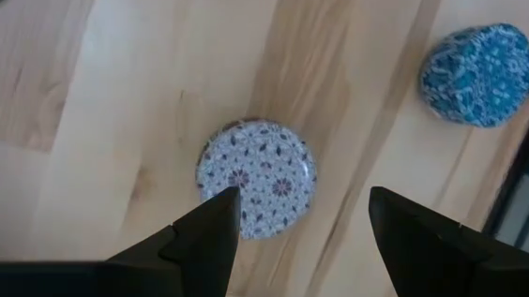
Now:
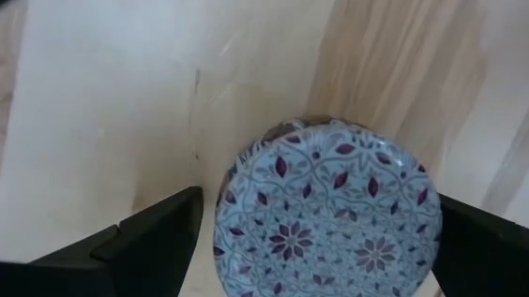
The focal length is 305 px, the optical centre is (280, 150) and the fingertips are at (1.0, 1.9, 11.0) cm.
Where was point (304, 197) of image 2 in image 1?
[245, 155]
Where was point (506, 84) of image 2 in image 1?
[363, 104]
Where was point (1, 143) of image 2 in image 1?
[54, 134]
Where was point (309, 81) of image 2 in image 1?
[249, 97]
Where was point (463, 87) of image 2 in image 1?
[339, 103]
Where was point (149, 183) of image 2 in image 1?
[151, 156]
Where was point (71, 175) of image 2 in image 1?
[99, 153]
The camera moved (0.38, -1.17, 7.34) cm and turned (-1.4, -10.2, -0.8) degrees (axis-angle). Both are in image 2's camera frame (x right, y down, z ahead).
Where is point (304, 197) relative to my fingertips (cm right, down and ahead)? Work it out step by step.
In image 1: (245, 155)
Lens distortion: small
Without the rotation = (245, 155) rotated by (1.4, 10.2, 0.8) degrees = (299, 147)
Parallax in y = 147 - 197 = -50 px
Pixels from centre = 147 - 150 = -3 px
Depth = (focal length * move down - pixels from centre * move ahead) / parallax = (305 * (-1.17) - (-3) * 7.34) / (-50) = (-356.85 - (-22.02)) / (-50) = -334.83 / (-50) = 6.7 cm
Right of the camera = (x - centre x) * depth / focal length = (304 - 280) * 6.7 / 305 = 0.5 cm
Down from the camera = (y - centre y) * depth / focal length = (197 - 150) * 6.7 / 305 = 1.0 cm
From the fingertips = (right, down, depth) - fingertips = (0.5, 1.0, 6.7) - (1.0, 1.9, 11.0) = (-0.5, -0.9, -4.3) cm
Would closing now pinch that exact spot? no
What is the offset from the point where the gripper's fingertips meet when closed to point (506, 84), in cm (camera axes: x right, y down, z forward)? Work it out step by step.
In image 1: (363, 104)
Lens distortion: small
Without the rotation = (363, 104) rotated by (1.4, 10.2, 0.8) degrees = (426, 95)
Parallax in x = 426 - 506 = -80 px
Pixels from centre = 426 - 280 = 146 px
Depth = (focal length * move right - pixels from centre * move ahead) / parallax = (305 * 0.38 - 146 * 7.34) / (-80) = (115.9 - 1071.64) / (-80) = -955.74 / (-80) = 11.9 cm
Right of the camera ≈ 9.0 cm
Down from the camera ≈ -2.6 cm
From the fingertips = (right, down, depth) - fingertips = (9.0, -2.6, 11.9) - (1.0, 1.9, 11.0) = (8.0, -4.5, 0.9) cm
Would closing now pinch that exact spot? no
